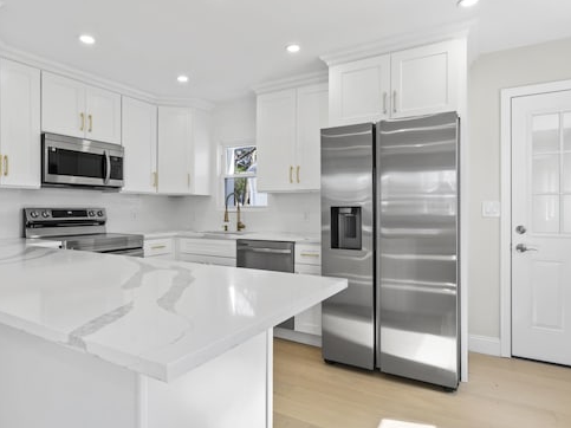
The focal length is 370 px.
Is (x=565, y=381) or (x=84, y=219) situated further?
(x=84, y=219)

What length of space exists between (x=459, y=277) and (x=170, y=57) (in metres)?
2.77

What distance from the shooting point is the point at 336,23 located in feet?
8.16

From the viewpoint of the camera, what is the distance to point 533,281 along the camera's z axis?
117 inches

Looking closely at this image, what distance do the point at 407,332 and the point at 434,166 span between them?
1.14 metres

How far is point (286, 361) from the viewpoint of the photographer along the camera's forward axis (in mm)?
2918

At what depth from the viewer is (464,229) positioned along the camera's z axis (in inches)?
102

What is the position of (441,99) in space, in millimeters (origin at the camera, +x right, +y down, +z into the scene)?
(1083, -796, 2614)

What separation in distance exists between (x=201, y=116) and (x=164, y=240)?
60.4 inches

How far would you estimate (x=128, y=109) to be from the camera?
3.77m

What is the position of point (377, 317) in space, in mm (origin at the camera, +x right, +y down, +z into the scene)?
(653, 736, 2680)

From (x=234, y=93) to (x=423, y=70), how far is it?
6.96 ft

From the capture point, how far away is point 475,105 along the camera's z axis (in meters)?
3.13

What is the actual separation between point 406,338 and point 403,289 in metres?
0.34

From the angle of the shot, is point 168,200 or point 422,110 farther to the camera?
point 168,200

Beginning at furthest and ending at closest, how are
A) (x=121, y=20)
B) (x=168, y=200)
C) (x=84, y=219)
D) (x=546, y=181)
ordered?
(x=168, y=200) → (x=84, y=219) → (x=546, y=181) → (x=121, y=20)

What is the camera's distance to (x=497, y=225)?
10.1 feet

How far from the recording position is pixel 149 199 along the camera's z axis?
4.46 m

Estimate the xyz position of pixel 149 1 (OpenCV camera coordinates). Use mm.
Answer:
(-820, -1277, 2182)

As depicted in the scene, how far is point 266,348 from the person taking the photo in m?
1.26

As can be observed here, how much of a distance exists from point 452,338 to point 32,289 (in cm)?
235

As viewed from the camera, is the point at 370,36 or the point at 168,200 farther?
the point at 168,200

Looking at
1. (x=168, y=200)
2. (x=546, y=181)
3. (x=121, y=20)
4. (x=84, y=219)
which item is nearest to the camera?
(x=121, y=20)
